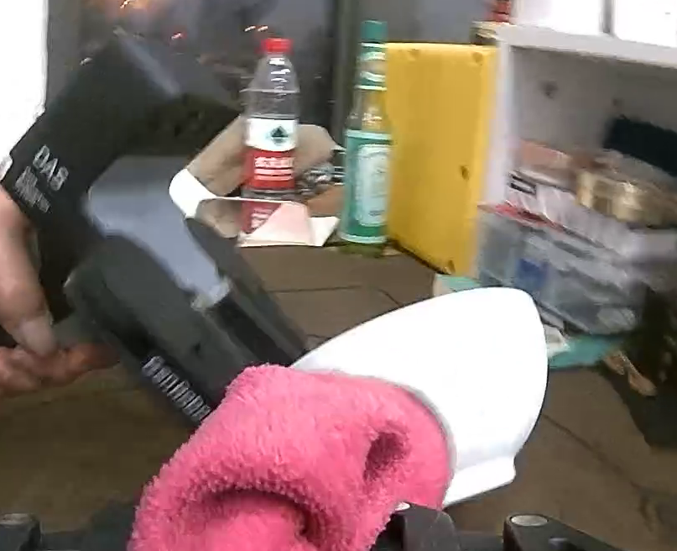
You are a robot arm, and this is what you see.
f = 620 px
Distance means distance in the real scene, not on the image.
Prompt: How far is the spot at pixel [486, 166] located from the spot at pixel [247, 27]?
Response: Best guess: 0.729 metres.

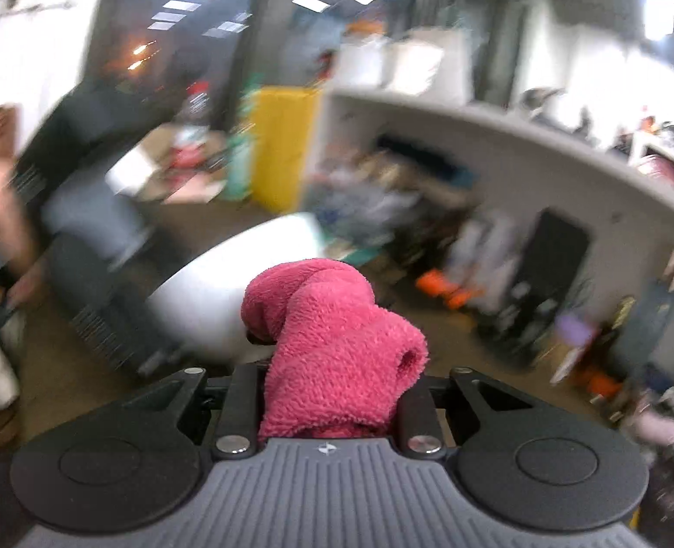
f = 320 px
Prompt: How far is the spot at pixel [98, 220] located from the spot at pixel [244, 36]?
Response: Best guess: 1.103 metres.

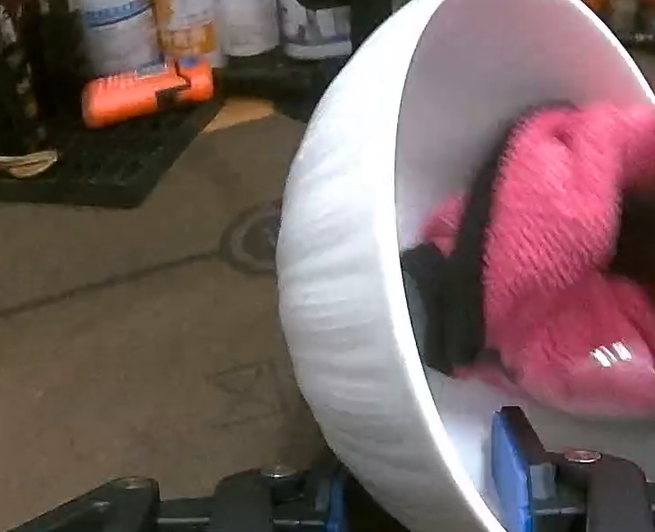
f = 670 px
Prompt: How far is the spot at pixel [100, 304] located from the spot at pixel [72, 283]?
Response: Best guess: 0.021 metres.

